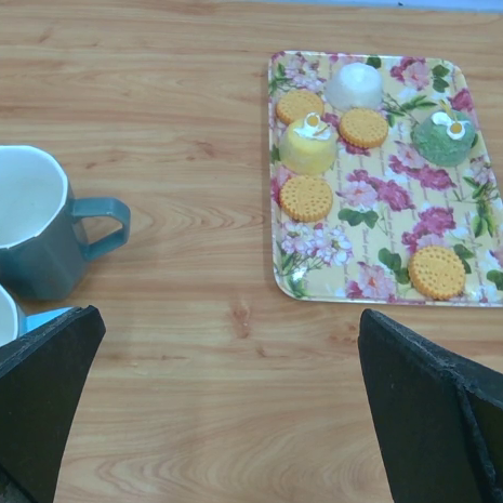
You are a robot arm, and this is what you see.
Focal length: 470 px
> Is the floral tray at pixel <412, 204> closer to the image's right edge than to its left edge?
yes
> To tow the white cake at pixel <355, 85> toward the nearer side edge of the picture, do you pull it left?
no
